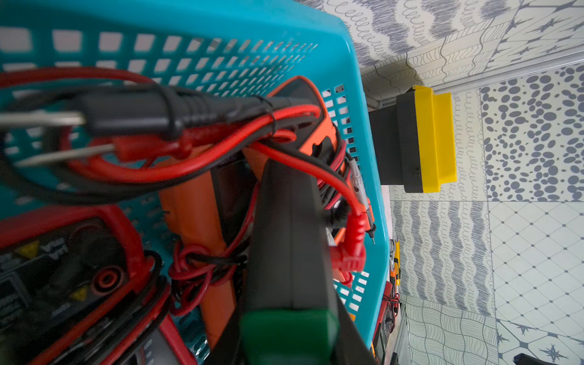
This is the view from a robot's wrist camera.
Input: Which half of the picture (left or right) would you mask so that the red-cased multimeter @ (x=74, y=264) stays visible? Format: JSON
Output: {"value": "right"}
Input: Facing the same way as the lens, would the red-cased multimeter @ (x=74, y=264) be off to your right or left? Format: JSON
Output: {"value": "left"}
